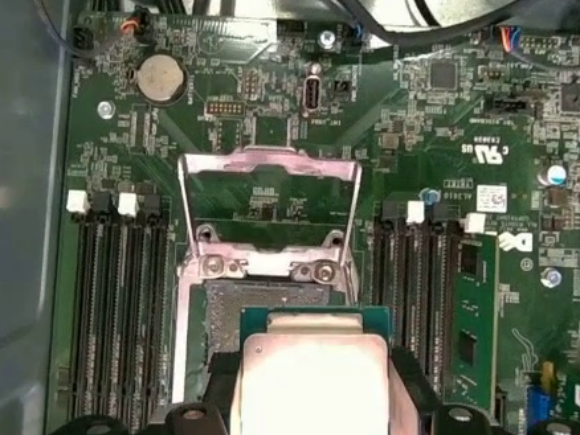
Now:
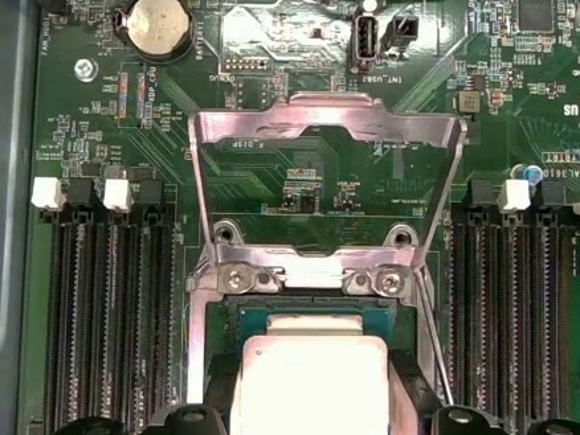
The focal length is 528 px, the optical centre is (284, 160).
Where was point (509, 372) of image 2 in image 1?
[411, 342]
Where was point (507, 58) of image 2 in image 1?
[421, 108]
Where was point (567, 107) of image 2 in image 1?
[464, 146]
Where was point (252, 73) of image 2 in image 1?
[229, 115]
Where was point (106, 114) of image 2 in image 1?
[120, 143]
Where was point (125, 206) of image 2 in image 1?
[133, 213]
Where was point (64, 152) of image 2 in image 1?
[88, 170]
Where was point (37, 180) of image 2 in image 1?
[71, 192]
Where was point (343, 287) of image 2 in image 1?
[291, 275]
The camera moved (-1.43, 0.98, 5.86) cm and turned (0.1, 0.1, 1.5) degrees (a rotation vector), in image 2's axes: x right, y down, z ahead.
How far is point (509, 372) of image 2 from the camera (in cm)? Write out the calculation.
Same point in image 1: (411, 342)
Lens distortion: small
Corrected for the turn = (411, 342) rotated by (-0.1, -0.1, -1.5) degrees = (415, 340)
Parallax in x = 415 - 509 = -94 px
Pixels from centre = 415 - 284 = 131 px
Depth = (focal length * move right - pixels from centre * move ahead) / parallax = (528 * (-1.43) - 131 * 5.86) / (-94) = (-755.04 - 767.66) / (-94) = -1522.7 / (-94) = 16.2 cm
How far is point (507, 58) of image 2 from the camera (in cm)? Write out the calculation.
Same point in image 1: (421, 108)
Lens distortion: small
Corrected for the turn = (421, 108) rotated by (-0.1, -0.1, -1.5) degrees = (419, 105)
Parallax in x = 419 - 507 = -88 px
Pixels from centre = 419 - 284 = 135 px
Depth = (focal length * move right - pixels from centre * move ahead) / parallax = (528 * (-1.43) - 135 * 5.86) / (-88) = (-755.04 - 791.1) / (-88) = -1546.14 / (-88) = 17.6 cm
